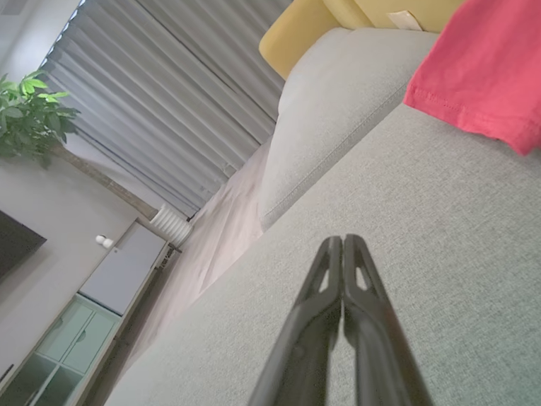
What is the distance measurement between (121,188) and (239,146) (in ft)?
4.18

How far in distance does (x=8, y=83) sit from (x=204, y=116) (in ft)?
5.38

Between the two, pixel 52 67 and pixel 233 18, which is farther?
pixel 52 67

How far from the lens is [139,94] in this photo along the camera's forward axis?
4023mm

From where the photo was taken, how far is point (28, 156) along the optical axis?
3502 millimetres

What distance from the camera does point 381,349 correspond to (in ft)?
0.20

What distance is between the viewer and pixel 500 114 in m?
0.21

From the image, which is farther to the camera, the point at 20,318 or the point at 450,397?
the point at 20,318

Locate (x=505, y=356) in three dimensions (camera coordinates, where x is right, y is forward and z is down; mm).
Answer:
(105, 137, 70)

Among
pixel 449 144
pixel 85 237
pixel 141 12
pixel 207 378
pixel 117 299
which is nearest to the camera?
pixel 449 144

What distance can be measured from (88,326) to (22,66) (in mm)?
2874

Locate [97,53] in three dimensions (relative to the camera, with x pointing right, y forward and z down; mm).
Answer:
(-1702, 3881, -1491)

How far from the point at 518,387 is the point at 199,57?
4065 millimetres

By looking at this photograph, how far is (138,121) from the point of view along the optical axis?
415.7cm

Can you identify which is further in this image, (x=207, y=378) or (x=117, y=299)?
(x=117, y=299)

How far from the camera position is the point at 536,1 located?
7.81 inches

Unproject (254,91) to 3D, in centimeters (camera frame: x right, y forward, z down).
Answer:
(-15.4, 389.2, -119.4)

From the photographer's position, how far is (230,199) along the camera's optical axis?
3331 mm

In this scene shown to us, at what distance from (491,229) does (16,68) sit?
470.3 centimetres

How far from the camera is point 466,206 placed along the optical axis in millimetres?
205

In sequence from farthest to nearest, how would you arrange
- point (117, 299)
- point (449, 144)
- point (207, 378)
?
point (117, 299), point (207, 378), point (449, 144)

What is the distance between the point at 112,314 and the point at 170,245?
100.2cm

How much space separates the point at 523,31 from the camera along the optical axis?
8.04 inches
